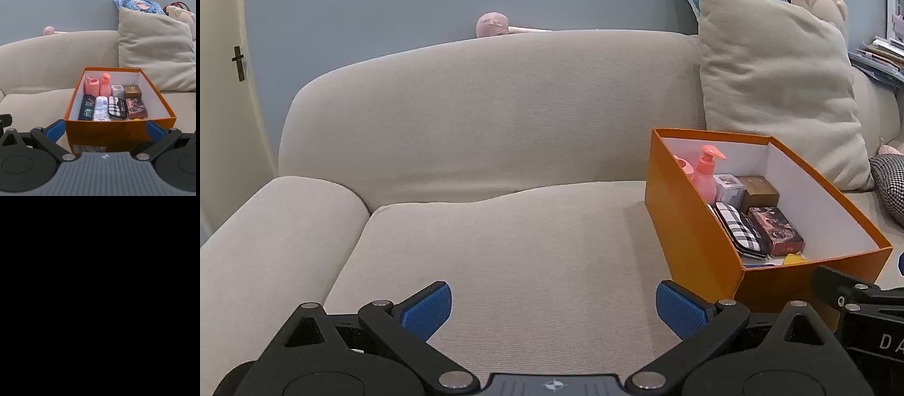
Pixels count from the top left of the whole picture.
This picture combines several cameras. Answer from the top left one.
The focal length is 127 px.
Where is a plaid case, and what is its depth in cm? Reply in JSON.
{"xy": [117, 107], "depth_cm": 36.1}
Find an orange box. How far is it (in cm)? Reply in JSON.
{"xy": [120, 132], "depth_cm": 19.6}
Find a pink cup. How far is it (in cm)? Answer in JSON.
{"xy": [91, 87], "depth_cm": 40.1}
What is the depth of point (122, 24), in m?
0.476
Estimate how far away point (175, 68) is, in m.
0.463
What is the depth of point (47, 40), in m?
0.520
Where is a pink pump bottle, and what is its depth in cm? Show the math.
Position in the image: (105, 85)
Edge pixels: (105, 73), (105, 96)
Size in pixels = 96 − 73 = 23 px
Actual size ≈ 7.7 cm
Distance = focal length × actual size ÷ size in pixels = 127 × 7.7 ÷ 23 = 42.5 cm
